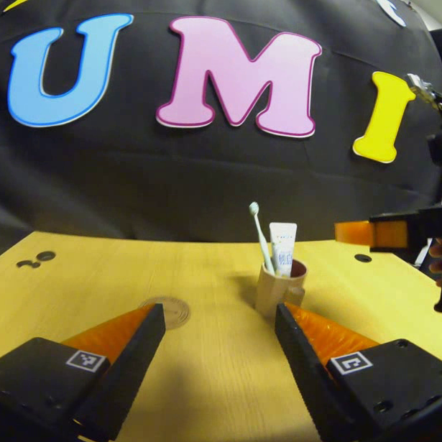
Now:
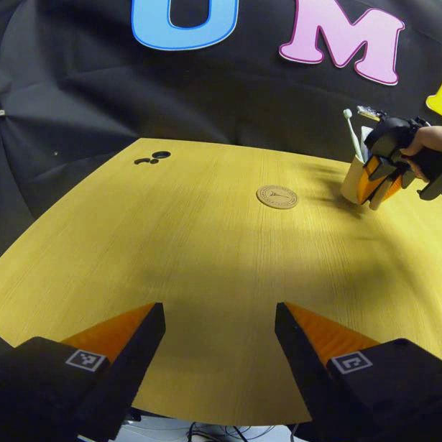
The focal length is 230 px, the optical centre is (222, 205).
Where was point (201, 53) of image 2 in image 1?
[72, 129]
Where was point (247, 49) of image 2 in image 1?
[121, 119]
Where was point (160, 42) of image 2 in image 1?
[31, 116]
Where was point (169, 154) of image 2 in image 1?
[54, 255]
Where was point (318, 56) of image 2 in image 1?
[208, 114]
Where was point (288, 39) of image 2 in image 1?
[168, 96]
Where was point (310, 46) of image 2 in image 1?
[196, 102]
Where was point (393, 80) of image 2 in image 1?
[308, 130]
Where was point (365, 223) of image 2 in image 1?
hidden
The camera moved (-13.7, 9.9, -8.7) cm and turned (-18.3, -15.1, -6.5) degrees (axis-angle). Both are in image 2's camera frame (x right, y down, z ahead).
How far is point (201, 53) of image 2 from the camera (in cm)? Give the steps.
Match in image 1: (72, 129)
Lens distortion: too large to triangulate
Depth ~ 46.9 cm
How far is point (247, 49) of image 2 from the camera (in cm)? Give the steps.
Match in image 1: (121, 119)
Lens distortion: too large to triangulate
Depth ~ 45.1 cm
